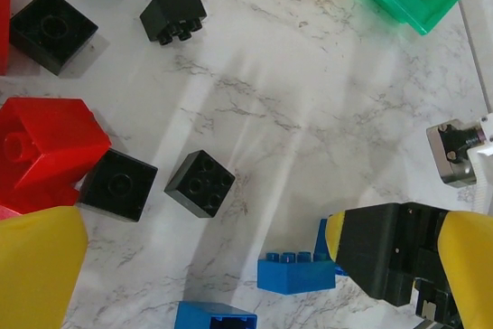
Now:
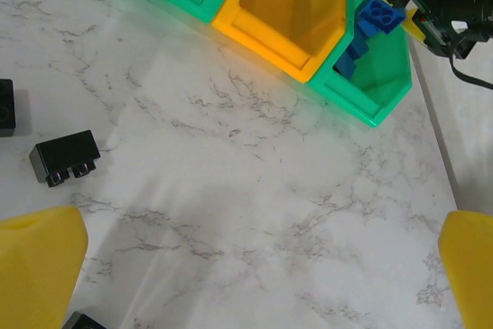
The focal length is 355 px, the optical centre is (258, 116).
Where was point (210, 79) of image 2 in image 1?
out of view
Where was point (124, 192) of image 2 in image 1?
[217, 61]
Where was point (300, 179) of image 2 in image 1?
[359, 75]
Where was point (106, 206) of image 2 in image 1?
[205, 71]
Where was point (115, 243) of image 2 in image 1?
[214, 103]
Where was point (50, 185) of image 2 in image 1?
[160, 43]
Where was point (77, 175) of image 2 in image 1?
[182, 36]
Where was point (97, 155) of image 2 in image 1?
[204, 14]
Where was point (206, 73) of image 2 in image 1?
out of view
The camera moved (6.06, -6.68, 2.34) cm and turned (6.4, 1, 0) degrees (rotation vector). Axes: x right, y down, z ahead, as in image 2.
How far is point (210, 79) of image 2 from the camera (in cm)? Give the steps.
In image 1: out of view, so can't triangulate
Estimated depth: about 33.5 cm
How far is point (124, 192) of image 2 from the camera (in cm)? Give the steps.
In image 1: (217, 61)
Lens distortion: small
With the camera's turn undone = (217, 61) rotated by (-6.4, -1, 0) degrees = (211, 101)
Shift in y = 101 - 192 = -91 px
Pixels from centre = 101 - 116 = -15 px
Depth = (focal length * move down - pixels from centre * move ahead) / shift = (355 * (-6.68) - (-15) * 2.34) / (-91) = (-2371.4 - (-35.1)) / (-91) = -2336.3 / (-91) = 25.7 cm
